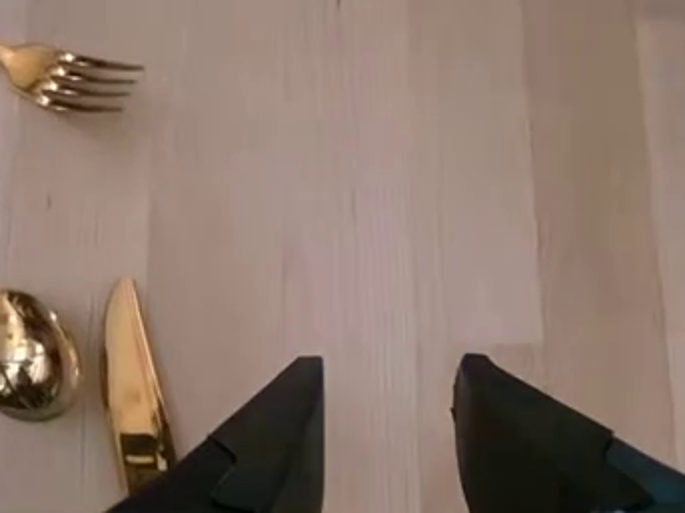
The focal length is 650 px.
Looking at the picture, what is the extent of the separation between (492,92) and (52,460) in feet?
0.668

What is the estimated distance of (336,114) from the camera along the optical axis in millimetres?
243

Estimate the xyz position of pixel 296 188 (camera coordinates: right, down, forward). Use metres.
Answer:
(-0.017, -0.024, 0.234)

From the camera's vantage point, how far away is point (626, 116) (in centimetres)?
25.8

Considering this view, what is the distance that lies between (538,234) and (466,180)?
0.033 metres

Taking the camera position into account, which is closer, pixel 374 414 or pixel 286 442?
pixel 286 442

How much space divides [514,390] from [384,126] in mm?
167

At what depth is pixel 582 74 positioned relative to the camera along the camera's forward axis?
10.24 inches

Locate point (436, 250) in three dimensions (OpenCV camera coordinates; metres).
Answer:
(0.034, -0.002, 0.235)

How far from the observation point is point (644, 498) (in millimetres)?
61

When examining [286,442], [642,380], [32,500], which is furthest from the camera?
[642,380]

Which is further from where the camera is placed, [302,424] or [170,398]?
[170,398]

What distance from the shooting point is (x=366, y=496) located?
211mm

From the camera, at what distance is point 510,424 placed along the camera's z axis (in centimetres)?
7.9

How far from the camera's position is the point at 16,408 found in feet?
0.639

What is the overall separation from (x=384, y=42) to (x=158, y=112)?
8.9 cm

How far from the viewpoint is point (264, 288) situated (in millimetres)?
224
